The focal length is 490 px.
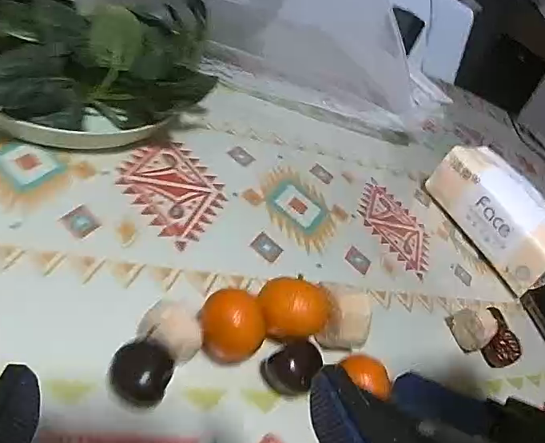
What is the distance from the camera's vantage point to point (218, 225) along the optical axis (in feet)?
0.985

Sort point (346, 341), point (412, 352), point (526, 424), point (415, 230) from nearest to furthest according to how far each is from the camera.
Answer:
point (526, 424) < point (346, 341) < point (412, 352) < point (415, 230)

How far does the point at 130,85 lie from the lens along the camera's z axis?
0.297 metres

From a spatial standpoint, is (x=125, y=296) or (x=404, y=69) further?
(x=404, y=69)

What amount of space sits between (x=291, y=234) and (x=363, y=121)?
0.650 feet

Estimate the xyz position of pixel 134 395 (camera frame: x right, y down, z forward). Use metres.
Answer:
(-0.054, 0.071, 0.184)

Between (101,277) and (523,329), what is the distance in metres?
0.343

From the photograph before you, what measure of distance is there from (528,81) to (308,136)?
1492 mm

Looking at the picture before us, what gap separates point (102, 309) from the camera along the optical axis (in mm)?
223

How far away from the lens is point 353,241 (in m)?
0.351

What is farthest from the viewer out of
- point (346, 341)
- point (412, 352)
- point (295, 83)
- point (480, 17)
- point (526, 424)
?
point (480, 17)

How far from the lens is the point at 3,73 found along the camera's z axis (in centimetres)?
23.5

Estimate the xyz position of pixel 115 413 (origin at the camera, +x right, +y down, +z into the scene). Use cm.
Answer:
(-6.5, 8.2, 18.9)

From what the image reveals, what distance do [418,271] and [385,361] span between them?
101mm

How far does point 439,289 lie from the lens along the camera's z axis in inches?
14.11

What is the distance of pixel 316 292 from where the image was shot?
0.809 feet

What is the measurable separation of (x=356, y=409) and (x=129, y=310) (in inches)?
6.25

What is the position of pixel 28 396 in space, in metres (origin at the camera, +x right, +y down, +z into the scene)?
(-0.053, 0.039, 0.094)

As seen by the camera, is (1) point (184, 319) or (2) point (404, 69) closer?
(1) point (184, 319)

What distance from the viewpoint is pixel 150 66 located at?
0.293 m

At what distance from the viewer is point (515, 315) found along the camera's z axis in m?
0.386

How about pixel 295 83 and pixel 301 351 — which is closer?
pixel 301 351

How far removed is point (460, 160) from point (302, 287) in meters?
0.252
